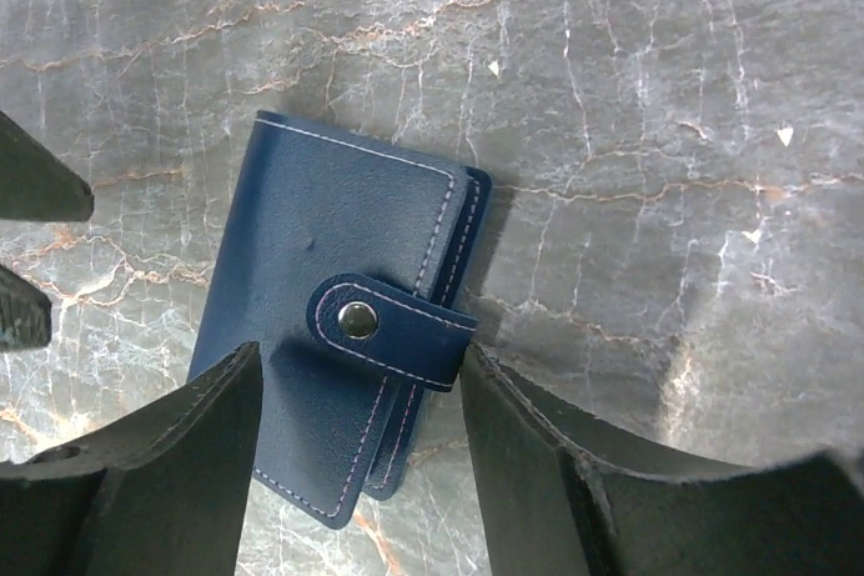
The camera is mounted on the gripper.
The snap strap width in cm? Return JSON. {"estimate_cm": 2.1}
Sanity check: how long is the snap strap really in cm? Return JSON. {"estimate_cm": 4.2}
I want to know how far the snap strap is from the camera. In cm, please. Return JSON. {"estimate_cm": 13.7}
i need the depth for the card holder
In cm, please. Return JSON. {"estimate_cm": 15.0}
